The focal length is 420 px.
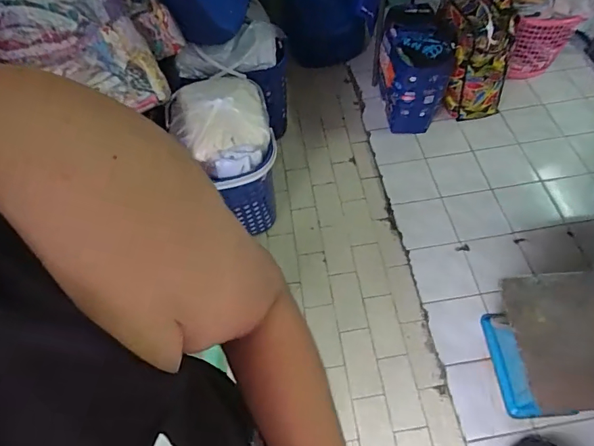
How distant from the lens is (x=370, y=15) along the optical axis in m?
1.68

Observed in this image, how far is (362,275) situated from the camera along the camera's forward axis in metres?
1.41

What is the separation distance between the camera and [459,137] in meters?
1.65

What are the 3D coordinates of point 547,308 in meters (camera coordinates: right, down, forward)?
(0.601, 0.203, 0.992)

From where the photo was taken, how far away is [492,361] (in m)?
1.21

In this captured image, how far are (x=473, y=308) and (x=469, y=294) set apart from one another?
48 mm

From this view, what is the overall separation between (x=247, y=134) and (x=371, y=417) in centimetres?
87.5

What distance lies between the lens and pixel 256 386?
35.3 cm

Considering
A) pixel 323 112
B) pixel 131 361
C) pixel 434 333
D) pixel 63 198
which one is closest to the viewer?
pixel 63 198

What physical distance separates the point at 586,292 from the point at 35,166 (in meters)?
1.17

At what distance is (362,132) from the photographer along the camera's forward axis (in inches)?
67.70

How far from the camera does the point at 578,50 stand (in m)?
1.85

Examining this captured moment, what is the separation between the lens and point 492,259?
138.0cm

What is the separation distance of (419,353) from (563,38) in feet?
4.32

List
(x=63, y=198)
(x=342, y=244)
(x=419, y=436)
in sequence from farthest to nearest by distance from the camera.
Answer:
(x=342, y=244), (x=419, y=436), (x=63, y=198)

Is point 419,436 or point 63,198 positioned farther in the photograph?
point 419,436

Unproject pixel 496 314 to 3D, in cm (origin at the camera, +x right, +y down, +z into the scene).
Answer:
(61.1, 27.7, 127.1)

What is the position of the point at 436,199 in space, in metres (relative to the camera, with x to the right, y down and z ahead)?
(0.510, -0.085, 1.516)

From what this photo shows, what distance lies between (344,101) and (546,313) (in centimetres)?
119.2

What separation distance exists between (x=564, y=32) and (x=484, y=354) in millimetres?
1232

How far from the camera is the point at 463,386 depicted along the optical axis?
1.20 m

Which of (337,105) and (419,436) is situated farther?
(337,105)
